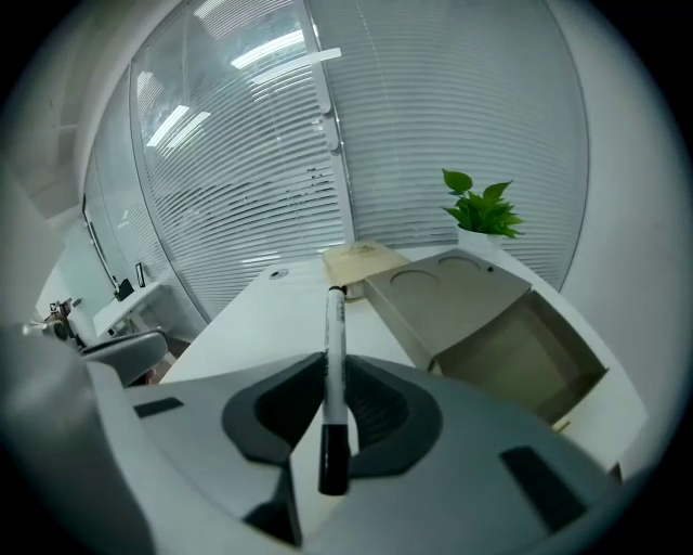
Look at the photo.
Input: How far is the spot at pixel x=437, y=319 from me, looking through this camera? [mm]
Output: The depth is 180mm.
Input: What depth does the camera see the spot at pixel x=457, y=144 at? [mm]
Output: That's 334mm.
Input: The spot at pixel x=465, y=351 is how far from the camera? [mm]
Output: The camera is 154mm from the spot at pixel x=465, y=351.
